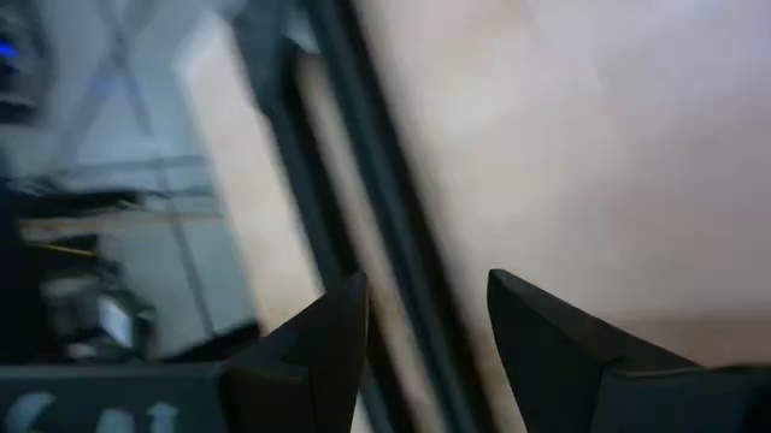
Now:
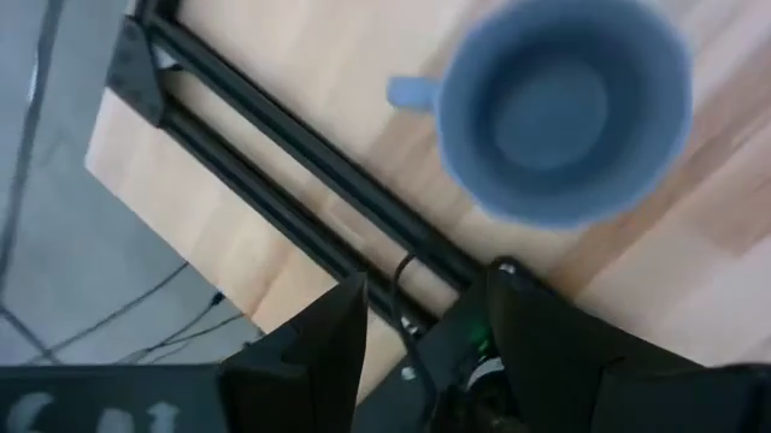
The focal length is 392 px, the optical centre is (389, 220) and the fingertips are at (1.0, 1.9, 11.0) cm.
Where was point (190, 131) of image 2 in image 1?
[287, 132]
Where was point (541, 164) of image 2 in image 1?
out of view
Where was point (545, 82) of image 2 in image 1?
out of view
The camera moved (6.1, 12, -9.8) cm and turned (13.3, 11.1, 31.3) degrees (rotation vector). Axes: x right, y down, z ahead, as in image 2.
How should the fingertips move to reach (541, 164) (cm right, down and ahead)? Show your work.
In image 1: out of view, so can't triangulate
Estimated depth: about 23.2 cm
Right of the camera = (x - centre x) * depth / focal length = (541 - 389) * 23.2 / 392 = 9.0 cm
Down from the camera = (y - centre y) * depth / focal length = (164 - 220) * 23.2 / 392 = -3.3 cm
From the fingertips = (right, down, depth) - fingertips = (9.0, -3.3, 23.2) - (1.0, 1.9, 11.0) = (8.0, -5.2, 12.2) cm
Between the fingers? no
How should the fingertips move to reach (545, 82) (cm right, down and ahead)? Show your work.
In image 1: out of view, so can't triangulate
Estimated depth: about 21.9 cm
Right of the camera = (x - centre x) * depth / focal length = (545 - 389) * 21.9 / 392 = 8.7 cm
Down from the camera = (y - centre y) * depth / focal length = (82 - 220) * 21.9 / 392 = -7.7 cm
From the fingertips = (right, down, depth) - fingertips = (8.7, -7.7, 21.9) - (1.0, 1.9, 11.0) = (7.7, -9.6, 10.9) cm
Between the fingers? no
